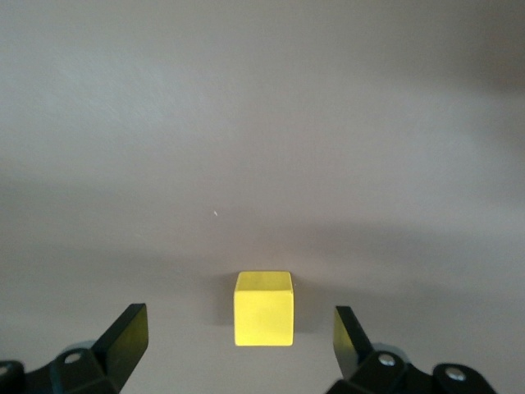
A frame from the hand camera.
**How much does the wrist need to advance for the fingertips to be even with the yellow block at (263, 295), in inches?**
4 in

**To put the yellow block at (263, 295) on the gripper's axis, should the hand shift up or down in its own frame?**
down

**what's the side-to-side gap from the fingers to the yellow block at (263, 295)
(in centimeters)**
1 cm to the right

